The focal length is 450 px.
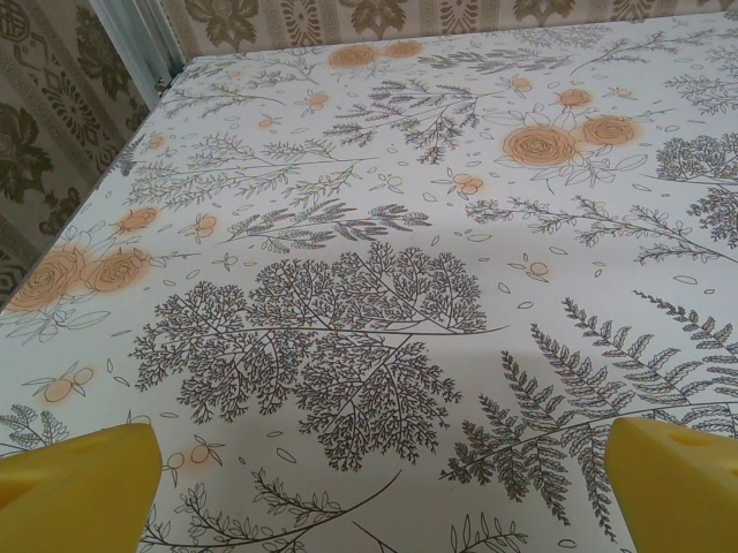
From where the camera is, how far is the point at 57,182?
1.128 ft

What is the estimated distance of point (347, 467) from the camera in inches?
6.20

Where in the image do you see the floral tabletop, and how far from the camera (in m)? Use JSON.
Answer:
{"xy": [369, 230], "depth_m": 0.231}

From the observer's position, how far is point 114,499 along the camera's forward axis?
7.5 centimetres

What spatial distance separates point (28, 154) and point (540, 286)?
35.8 cm

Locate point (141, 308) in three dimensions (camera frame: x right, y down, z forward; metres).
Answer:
(-0.113, 0.015, 0.217)

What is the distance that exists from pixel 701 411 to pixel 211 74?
1.306ft

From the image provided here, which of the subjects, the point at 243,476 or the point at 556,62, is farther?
the point at 556,62

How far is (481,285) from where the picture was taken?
0.657ft

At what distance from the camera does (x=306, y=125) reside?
0.304 metres

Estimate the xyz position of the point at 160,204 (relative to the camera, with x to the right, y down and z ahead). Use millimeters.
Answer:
(-128, -44, 269)

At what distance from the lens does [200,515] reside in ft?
0.502

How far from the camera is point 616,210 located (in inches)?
8.59

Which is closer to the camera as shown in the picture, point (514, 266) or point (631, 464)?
point (631, 464)

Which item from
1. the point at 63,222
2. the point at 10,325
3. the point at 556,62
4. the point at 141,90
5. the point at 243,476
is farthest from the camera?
the point at 141,90

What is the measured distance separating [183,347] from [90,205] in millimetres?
142

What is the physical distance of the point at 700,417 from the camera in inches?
6.00

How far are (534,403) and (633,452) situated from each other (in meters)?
0.084
